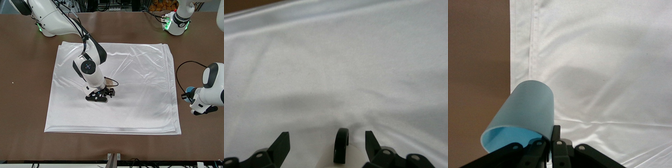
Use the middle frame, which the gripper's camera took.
How far ahead of the fingertips, along the approach axis, is the black handle at (340, 145), in millimeters? Format: JSON
Answer:
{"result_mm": 36}
Left or right of the gripper: the black handle at (340, 145)? Format: JSON
Answer:
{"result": "right"}
Work out how far the white mug at (328, 158) is from the camera's viewpoint. I need it in millimeters. Format: JSON
Answer:
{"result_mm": 236}
Along the gripper frame's vertical axis, how far is the black handle at (340, 145) from where the gripper points, in millimeters? Format: JSON Positive means up.
Answer:
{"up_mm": -36}
